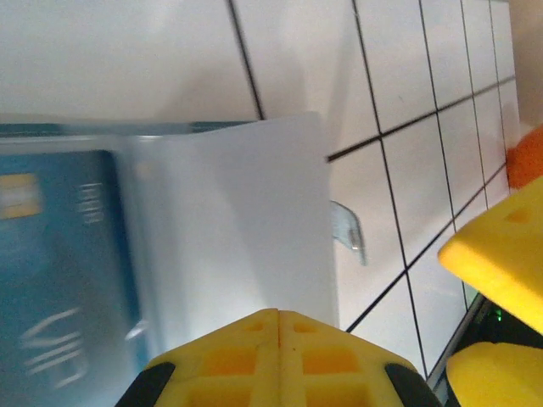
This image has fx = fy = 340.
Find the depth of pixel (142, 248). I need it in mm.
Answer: Depth: 108 mm.
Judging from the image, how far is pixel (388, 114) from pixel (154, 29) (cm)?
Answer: Just about 16.5 cm.
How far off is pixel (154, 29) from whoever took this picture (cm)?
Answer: About 12.0 cm from the camera.
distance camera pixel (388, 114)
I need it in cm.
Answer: 23.0 cm from the camera.
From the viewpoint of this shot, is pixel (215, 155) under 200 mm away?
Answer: yes
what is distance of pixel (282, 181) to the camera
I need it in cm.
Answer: That's 15.2 cm.
